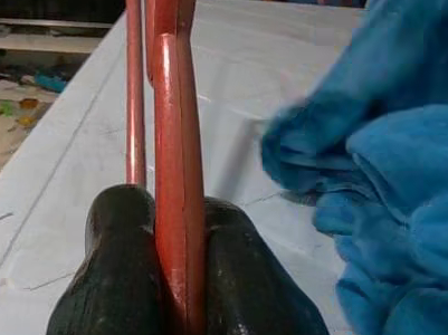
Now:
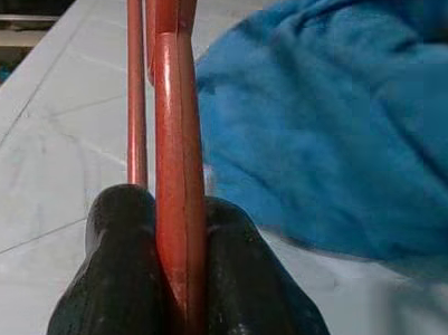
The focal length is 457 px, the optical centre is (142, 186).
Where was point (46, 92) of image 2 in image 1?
[101, 107]
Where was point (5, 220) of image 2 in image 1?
[69, 240]
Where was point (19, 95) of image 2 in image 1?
[75, 110]
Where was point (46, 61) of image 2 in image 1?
[99, 76]
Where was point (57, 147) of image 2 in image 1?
[116, 166]
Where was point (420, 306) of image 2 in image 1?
out of view
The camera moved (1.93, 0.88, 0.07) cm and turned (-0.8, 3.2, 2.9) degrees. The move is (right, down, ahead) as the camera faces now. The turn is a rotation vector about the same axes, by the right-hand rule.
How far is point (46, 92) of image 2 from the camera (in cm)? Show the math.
In image 1: (101, 107)
Lens distortion: small
Without the rotation = (101, 107) rotated by (0.8, -3.2, -2.9) degrees = (71, 103)
Parallax in x = 71 - 46 = 25 px
Pixels from centre = 71 - 142 = -71 px
Depth = (focal length * move right - pixels from centre * move ahead) / parallax = (457 * 1.93 - (-71) * 0.07) / 25 = (882.01 - (-4.97)) / 25 = 886.98 / 25 = 35.5 cm
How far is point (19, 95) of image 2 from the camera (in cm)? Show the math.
In image 1: (75, 110)
Lens distortion: small
Without the rotation = (75, 110) rotated by (0.8, -3.2, -2.9) degrees = (45, 107)
Parallax in x = 45 - 19 = 26 px
Pixels from centre = 45 - 142 = -97 px
Depth = (focal length * move right - pixels from centre * move ahead) / parallax = (457 * 1.93 - (-97) * 0.07) / 26 = (882.01 - (-6.79)) / 26 = 888.8 / 26 = 34.2 cm
